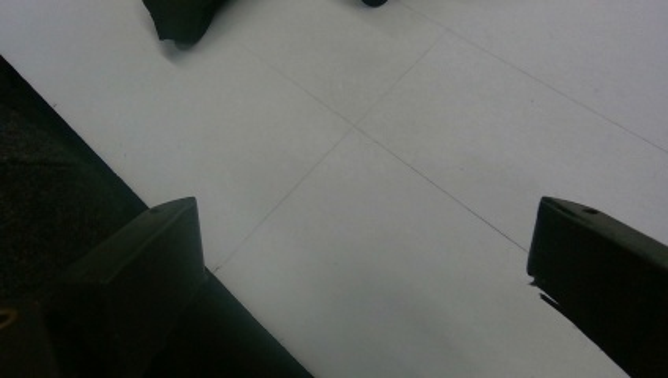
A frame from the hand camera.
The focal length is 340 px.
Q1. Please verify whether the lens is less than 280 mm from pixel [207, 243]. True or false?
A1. True

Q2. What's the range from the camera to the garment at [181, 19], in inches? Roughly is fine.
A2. Around 8 in.

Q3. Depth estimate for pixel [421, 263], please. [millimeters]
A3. Its depth is about 167 mm.

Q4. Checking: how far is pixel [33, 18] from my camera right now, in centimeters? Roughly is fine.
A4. Around 24 cm.

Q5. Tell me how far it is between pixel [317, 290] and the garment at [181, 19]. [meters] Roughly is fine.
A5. Approximately 0.18 m.

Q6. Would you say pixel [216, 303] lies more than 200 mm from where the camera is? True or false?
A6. False

